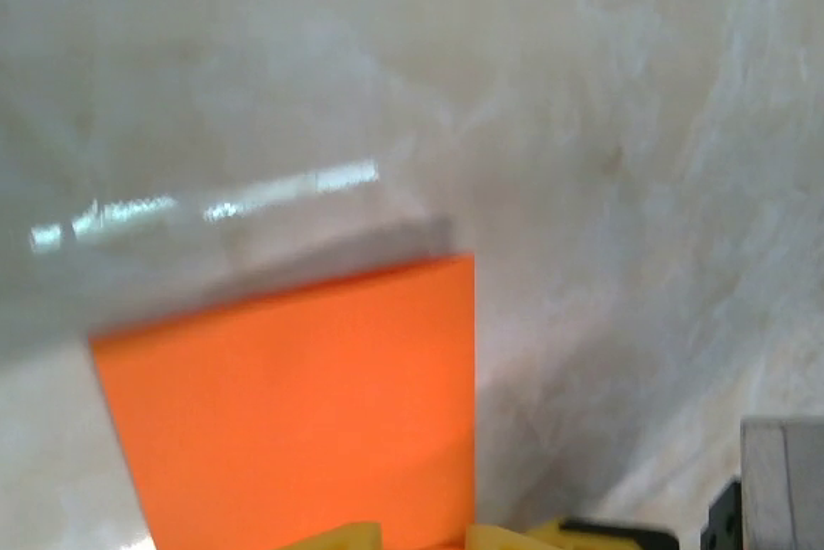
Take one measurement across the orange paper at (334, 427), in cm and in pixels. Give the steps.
Real size: about 9.7 cm
Endpoints: (131, 470), (473, 398)
Apparent size = sqrt((473 - 131)^2 + (470 - 398)^2) = 349 px
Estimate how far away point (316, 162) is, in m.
0.129
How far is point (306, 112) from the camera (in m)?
0.125
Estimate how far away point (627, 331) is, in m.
0.225
